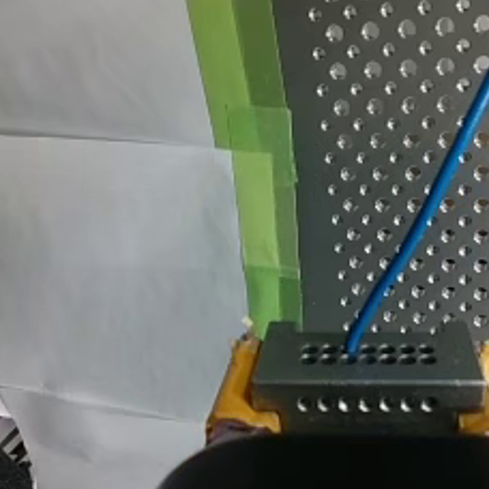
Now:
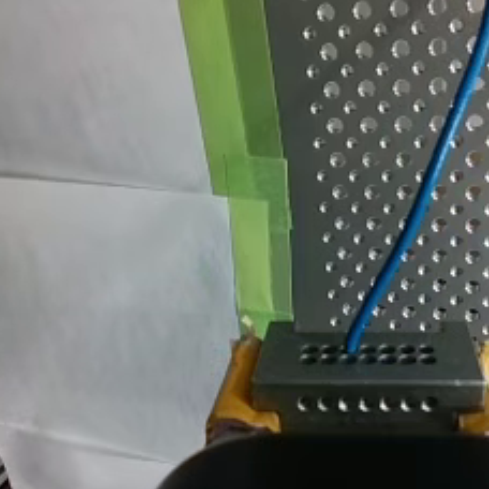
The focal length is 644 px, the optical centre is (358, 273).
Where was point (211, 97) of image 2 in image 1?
[210, 45]
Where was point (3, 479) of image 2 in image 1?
[17, 441]
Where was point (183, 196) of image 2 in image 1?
[185, 150]
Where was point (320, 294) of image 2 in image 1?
[327, 248]
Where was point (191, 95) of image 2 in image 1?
[191, 44]
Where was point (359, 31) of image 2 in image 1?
out of view
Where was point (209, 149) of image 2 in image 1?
[210, 100]
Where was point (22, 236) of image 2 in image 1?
[25, 196]
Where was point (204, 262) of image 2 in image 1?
[209, 218]
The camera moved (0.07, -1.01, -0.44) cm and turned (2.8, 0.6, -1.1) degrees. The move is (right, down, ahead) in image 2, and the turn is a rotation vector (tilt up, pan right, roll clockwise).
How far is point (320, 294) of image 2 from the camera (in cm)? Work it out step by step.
In image 1: (327, 248)
Lens distortion: small
With the camera's turn undone = (327, 248) rotated by (-2.8, -0.6, 1.1) degrees = (320, 279)
Parallax in y = 279 − 294 = -15 px
Pixels from centre = 279 − 273 = 6 px
Depth = (focal length × move down − pixels from centre × move ahead) ÷ parallax = (644 × (-1.01) − 6 × (-0.44)) ÷ (-15) = (-650.44 − (-2.64)) ÷ (-15) = -647.8 ÷ (-15) = 43.2 cm
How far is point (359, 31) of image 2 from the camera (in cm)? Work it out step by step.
In image 1: out of view, so can't triangulate
Depth ≈ 34.9 cm
